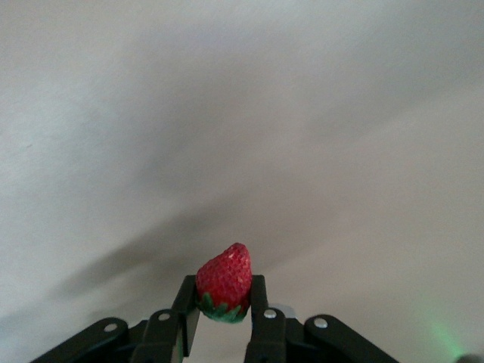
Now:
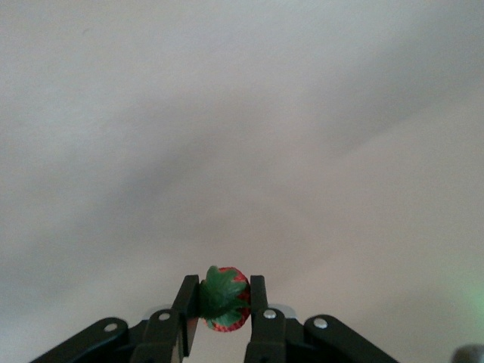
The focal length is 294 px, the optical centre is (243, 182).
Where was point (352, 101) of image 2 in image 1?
[281, 200]
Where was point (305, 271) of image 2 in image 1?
hidden
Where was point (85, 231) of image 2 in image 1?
[51, 297]
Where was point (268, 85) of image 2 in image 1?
[200, 189]
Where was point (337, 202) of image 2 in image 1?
[275, 276]
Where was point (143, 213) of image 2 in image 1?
[100, 284]
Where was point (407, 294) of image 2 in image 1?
hidden
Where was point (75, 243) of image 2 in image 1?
[43, 305]
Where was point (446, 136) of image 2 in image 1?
[374, 226]
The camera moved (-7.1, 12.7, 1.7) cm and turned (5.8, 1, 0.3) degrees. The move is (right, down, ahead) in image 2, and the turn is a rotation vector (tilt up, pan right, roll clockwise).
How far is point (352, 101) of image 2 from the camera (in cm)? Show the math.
Match in image 1: (281, 200)
Lens distortion: small
Without the rotation = (281, 200) rotated by (-5.8, -1, -0.3) degrees = (276, 230)
Parallax in y = 230 - 101 = 129 px
Pixels from centre = 230 - 182 = 48 px
Depth = (focal length * move down - pixels from centre * move ahead) / parallax = (294 * 12.7 - 48 * 1.7) / 129 = (3733.8 - 81.6) / 129 = 3652.2 / 129 = 28.3 cm
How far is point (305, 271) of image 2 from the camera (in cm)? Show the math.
Match in image 1: hidden, so can't triangulate
Depth by eye ≈ 36.3 cm
